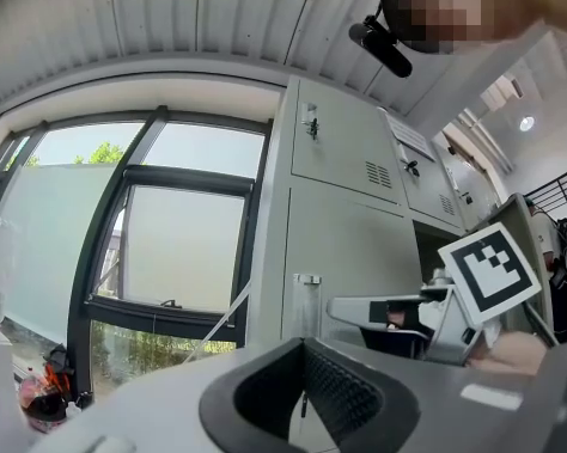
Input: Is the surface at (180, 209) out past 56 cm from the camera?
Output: Yes
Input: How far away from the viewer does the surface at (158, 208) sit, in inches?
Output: 42.7 in
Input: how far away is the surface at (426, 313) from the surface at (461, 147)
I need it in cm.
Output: 618.0 cm
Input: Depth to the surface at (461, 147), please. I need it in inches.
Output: 135.7 in
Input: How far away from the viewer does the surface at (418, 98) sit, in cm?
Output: 130.1 cm
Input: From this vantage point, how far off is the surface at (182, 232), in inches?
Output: 41.7 in
